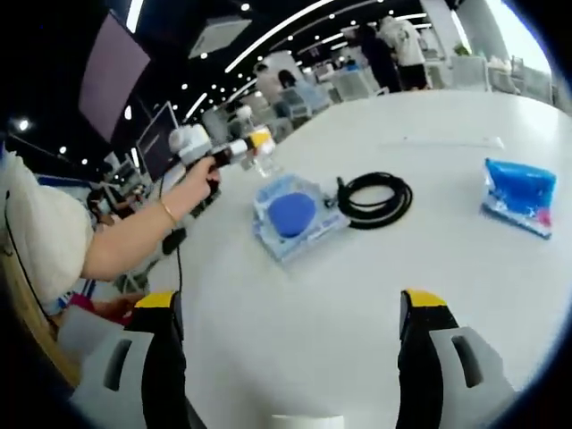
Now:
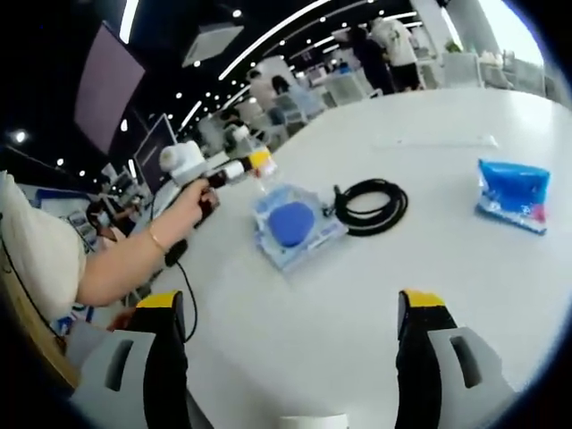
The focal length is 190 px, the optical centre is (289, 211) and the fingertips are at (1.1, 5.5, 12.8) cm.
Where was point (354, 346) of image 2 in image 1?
[353, 343]
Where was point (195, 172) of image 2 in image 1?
[201, 150]
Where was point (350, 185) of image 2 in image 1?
[354, 177]
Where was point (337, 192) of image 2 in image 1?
[340, 184]
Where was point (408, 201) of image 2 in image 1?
[413, 196]
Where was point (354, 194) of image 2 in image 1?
[357, 186]
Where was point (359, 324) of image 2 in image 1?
[359, 320]
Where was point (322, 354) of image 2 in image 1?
[319, 349]
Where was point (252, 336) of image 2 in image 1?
[247, 327]
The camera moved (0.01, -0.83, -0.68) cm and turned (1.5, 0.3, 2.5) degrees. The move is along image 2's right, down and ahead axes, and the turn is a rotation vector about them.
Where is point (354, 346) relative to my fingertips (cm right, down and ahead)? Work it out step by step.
In image 1: (353, 343)
Lens distortion: too large to triangulate
Estimated depth ≈ 13.6 cm
Right of the camera ≈ 6.0 cm
Down from the camera ≈ 12.6 cm
From the fingertips = (right, down, depth) - fingertips = (6.0, 12.6, 13.6) - (1.1, 5.5, 12.8) = (4.9, 7.1, 0.8) cm
Between the fingers? no
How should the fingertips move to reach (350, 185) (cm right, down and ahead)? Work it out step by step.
In image 1: (354, 177)
Lens distortion: small
Without the rotation = (354, 177) rotated by (-1.5, -0.3, -2.5) degrees = (351, 179)
Disparity in y = 179 - 185 = -6 px, too small to triangulate
Estimated depth ≈ 33.1 cm
Right of the camera ≈ 11.1 cm
Down from the camera ≈ -4.7 cm
From the fingertips = (right, down, depth) - fingertips = (11.1, -4.7, 33.1) - (1.1, 5.5, 12.8) = (10.0, -10.2, 20.3) cm
Between the fingers? no
